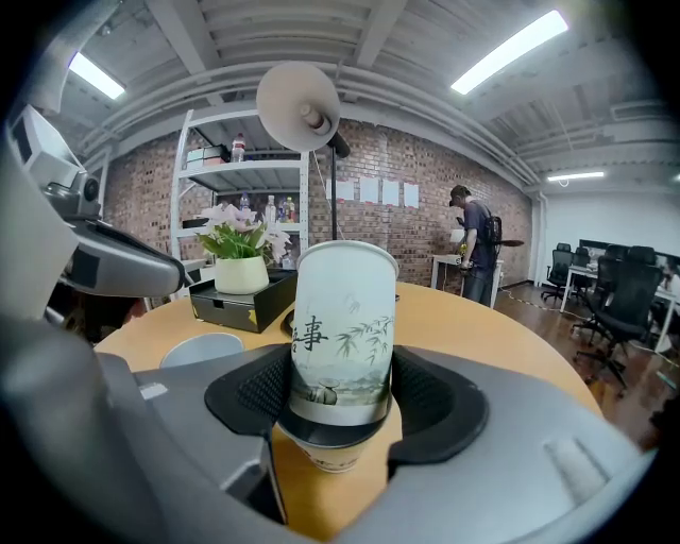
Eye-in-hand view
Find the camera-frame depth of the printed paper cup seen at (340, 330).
0.2ft
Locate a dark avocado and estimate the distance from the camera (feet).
I can't spot any dark avocado.
